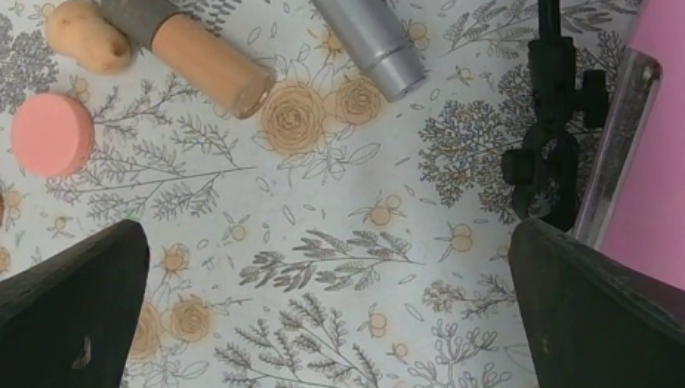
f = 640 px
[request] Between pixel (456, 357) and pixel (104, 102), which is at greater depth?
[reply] Pixel (104, 102).
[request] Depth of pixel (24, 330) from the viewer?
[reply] 0.090 metres.
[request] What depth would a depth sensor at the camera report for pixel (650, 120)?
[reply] 0.260 metres.
